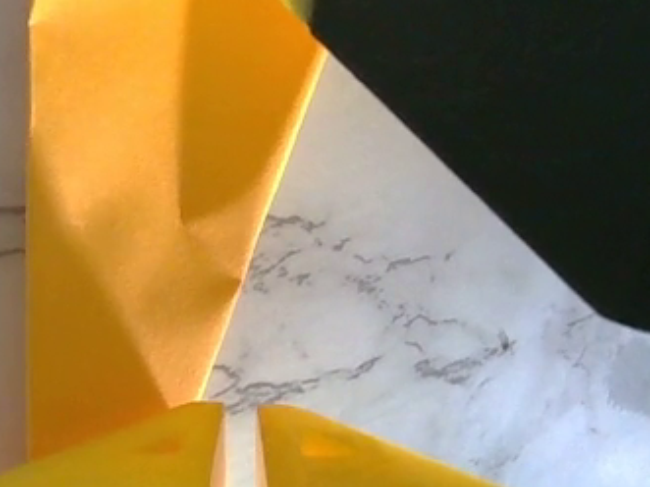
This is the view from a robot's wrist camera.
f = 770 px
**In the direction the fingers point, how far is the paper at <173, 71> ahead of the jaws? Answer in centimeters. Answer in JSON.**
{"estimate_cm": 1.6}

**Find the gripper displacement, left-right and up-down in the camera view, that aligns it with the paper at <173, 71>. Answer in centimeters. Answer in JSON. Count left and up as positive.**
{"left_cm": 0.8, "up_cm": 4.3}

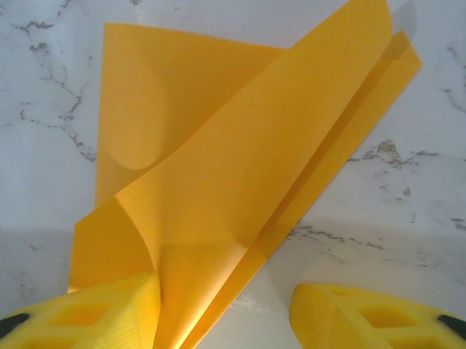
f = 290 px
**In the direction the fingers point, how far is the paper at <220, 130> ahead of the jaws? Answer in centimeters. Answer in JSON.**
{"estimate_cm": 1.0}

**Find the gripper displacement, left-right and up-down in the camera view, that aligns it with the paper at <220, 130>. Answer in centimeters. Answer in JSON. Use signs: + is left and up.**
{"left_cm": 0.4, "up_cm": 5.0}

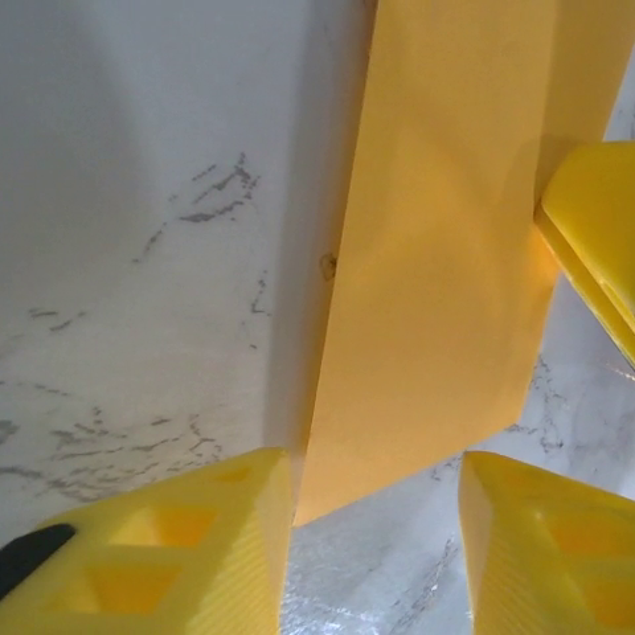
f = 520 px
**In the direction the fingers point, how far is the paper at <483, 91> ahead of the jaws? Answer in centimeters. Answer in JSON.**
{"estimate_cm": 5.0}

**Find the gripper displacement, left-right and up-down in the camera view, that aligns it with the paper at <483, 91>. Answer in centimeters. Answer in JSON. Count left and up as positive.**
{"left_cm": -2.2, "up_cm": 6.0}

